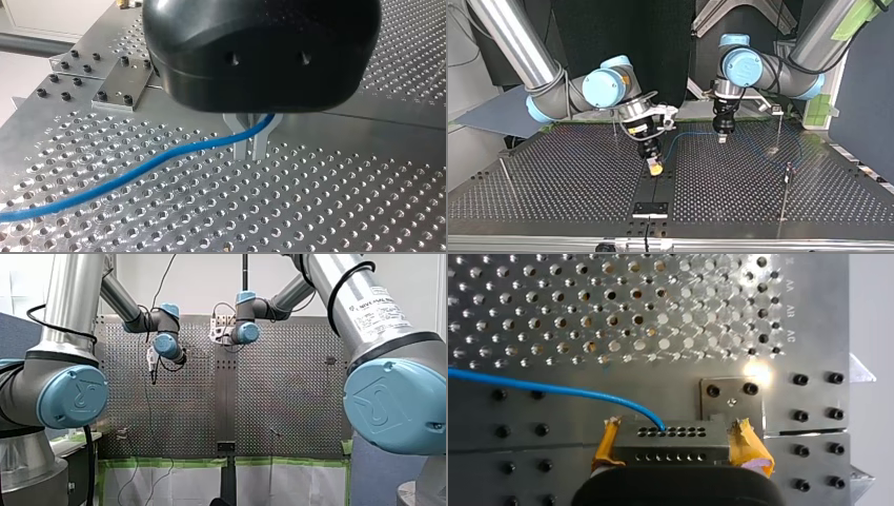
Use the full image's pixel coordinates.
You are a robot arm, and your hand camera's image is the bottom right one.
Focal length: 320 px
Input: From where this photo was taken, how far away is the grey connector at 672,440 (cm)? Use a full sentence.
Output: Seen from the camera, the grey connector at 672,440 lies at a depth of 11.0cm.
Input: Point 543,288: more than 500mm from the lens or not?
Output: No
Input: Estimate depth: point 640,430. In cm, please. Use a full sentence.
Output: Looking through the camera, point 640,430 is about 11.7cm away.
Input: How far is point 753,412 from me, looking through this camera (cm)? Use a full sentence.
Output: From the lens, point 753,412 is about 25.7cm away.
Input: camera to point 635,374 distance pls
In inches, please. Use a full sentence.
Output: Point 635,374 lies at roughly 10.1in from the camera.
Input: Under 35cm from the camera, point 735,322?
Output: Yes
